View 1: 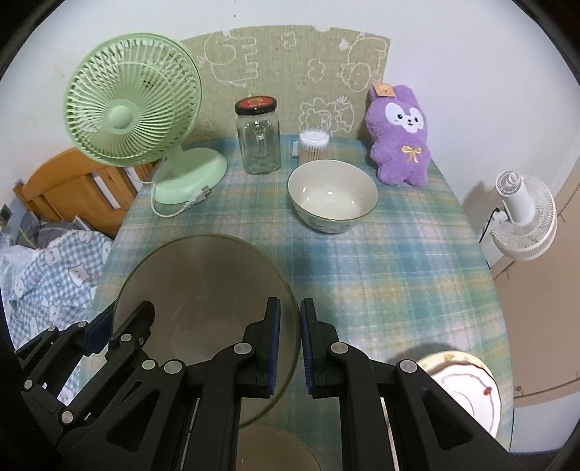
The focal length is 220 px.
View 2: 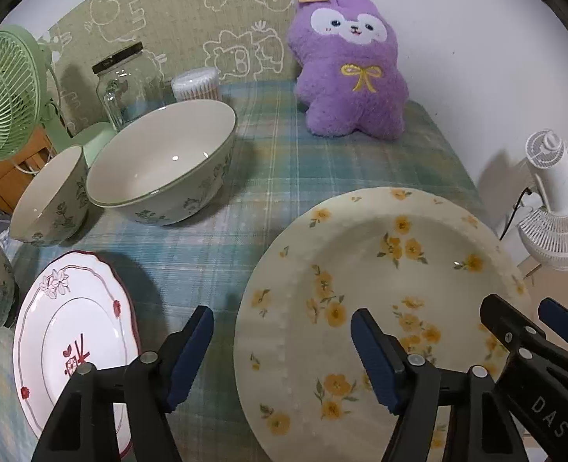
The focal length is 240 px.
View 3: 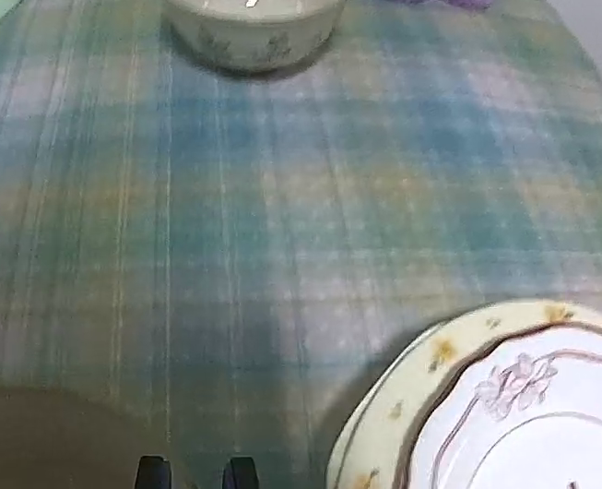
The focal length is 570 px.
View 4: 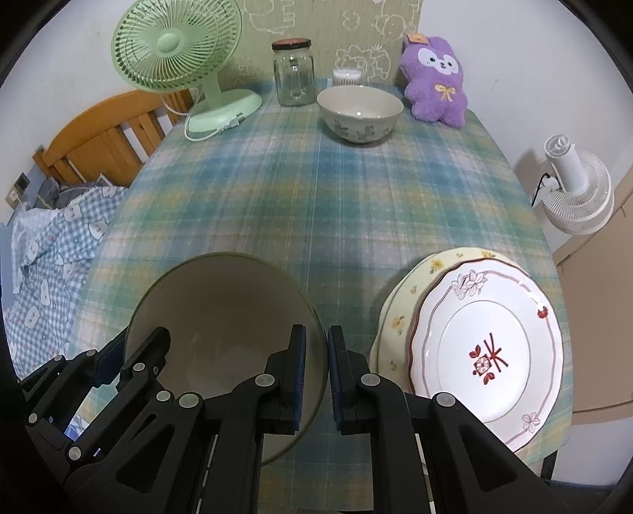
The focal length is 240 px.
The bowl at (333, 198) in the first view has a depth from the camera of 0.335 m.
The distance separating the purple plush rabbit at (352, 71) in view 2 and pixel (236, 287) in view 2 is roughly 0.231 m.
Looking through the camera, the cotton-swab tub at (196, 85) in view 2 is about 0.217 m away.
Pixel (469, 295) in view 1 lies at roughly 0.264 m from the camera.
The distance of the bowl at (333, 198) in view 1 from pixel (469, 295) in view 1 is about 0.276 m.
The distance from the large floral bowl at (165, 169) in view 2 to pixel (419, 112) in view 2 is 0.354 m.
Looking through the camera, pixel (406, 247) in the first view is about 0.315 m away.
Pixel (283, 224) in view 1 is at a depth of 0.342 m.
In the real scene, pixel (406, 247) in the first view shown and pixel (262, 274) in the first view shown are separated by 0.269 m, point to point.
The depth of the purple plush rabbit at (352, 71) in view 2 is 0.201 m.
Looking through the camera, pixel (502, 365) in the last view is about 0.161 m away.
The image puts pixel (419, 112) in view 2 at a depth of 0.295 m.
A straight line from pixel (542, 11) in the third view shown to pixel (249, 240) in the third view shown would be 0.410 m long.
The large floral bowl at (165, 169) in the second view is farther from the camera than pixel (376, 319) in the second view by 0.058 m.
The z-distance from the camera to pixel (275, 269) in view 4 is 0.135 m.
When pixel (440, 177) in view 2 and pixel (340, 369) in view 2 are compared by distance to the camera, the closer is pixel (340, 369) in view 2.
